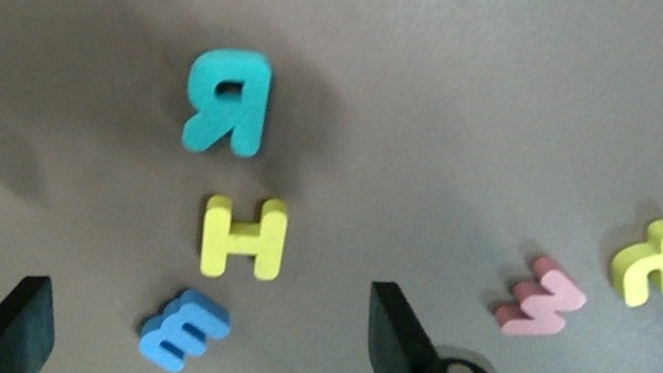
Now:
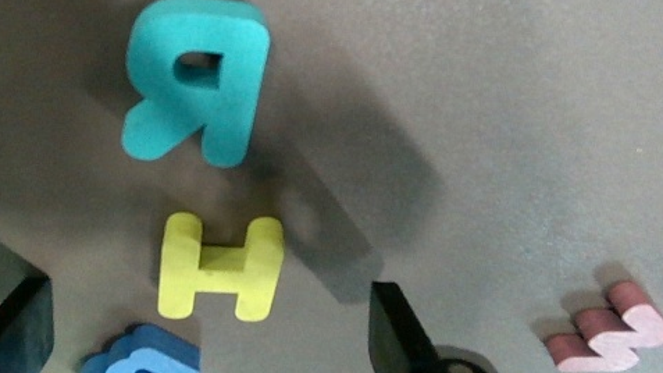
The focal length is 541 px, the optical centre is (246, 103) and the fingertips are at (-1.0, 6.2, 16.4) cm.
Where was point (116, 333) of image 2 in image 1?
[168, 297]
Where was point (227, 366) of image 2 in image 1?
[250, 320]
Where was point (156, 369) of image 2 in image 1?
[198, 323]
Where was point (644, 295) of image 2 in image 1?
[555, 264]
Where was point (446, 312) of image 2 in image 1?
[413, 286]
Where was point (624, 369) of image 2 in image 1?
[557, 331]
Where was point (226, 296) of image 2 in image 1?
[248, 257]
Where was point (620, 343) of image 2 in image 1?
[546, 306]
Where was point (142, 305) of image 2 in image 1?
[188, 269]
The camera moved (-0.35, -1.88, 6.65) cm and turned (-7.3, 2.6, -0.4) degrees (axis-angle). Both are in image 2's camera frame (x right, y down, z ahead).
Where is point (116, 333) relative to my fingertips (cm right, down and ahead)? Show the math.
In image 1: (168, 297)
Lens distortion: small
Without the rotation = (168, 297) rotated by (7.3, -2.6, 0.4) degrees = (145, 223)
Shift in y = 223 - 333 = -110 px
Pixels from centre = 223 - 103 = 120 px
Depth = (focal length * move down - pixels from centre * move ahead) / shift = (541 * (-1.88) - 120 * 6.65) / (-110) = (-1017.08 - 798) / (-110) = -1815.08 / (-110) = 16.5 cm
Right of the camera = (x - centre x) * depth / focal length = (116 - 246) * 16.5 / 541 = -4.0 cm
Down from the camera = (y - centre y) * depth / focal length = (333 - 103) * 16.5 / 541 = 7.0 cm
Offset = (right, down, depth) - fingertips = (-4.0, 7.0, 16.5) - (-1.0, 6.2, 16.4) = (-3.0, 0.8, 0.1) cm
Between the fingers? maybe
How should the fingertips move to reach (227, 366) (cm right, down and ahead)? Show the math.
In image 1: (250, 320)
Lens distortion: small
Without the rotation = (250, 320) rotated by (7.3, -2.6, 0.4) degrees = (225, 244)
Shift in y = 244 - 366 = -122 px
Pixels from centre = 244 - 103 = 141 px
Depth = (focal length * move down - pixels from centre * move ahead) / shift = (541 * (-1.88) - 141 * 6.65) / (-122) = (-1017.08 - 937.65) / (-122) = -1954.73 / (-122) = 16.0 cm
Right of the camera = (x - centre x) * depth / focal length = (227 - 246) * 16.0 / 541 = -0.6 cm
Down from the camera = (y - centre y) * depth / focal length = (366 - 103) * 16.0 / 541 = 7.8 cm
Offset = (right, down, depth) - fingertips = (-0.6, 7.8, 16.0) - (-1.0, 6.2, 16.4) = (0.4, 1.6, -0.4) cm
Between the fingers? maybe
